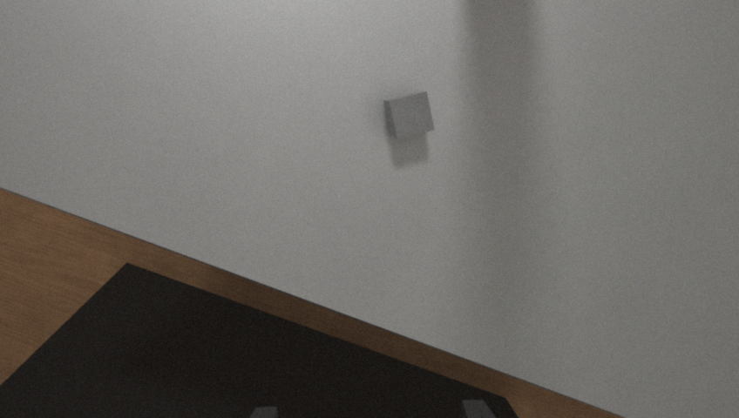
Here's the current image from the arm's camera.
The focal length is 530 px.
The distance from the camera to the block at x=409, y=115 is 35.7 cm.
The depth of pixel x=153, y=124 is 36.3 cm.
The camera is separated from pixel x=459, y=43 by 37.6 cm.
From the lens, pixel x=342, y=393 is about 102.0 cm away.
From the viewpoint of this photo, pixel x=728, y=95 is 41.0 cm away.
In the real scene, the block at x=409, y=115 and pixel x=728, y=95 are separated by 25.8 cm, point to point.
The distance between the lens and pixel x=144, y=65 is 35.4 cm.
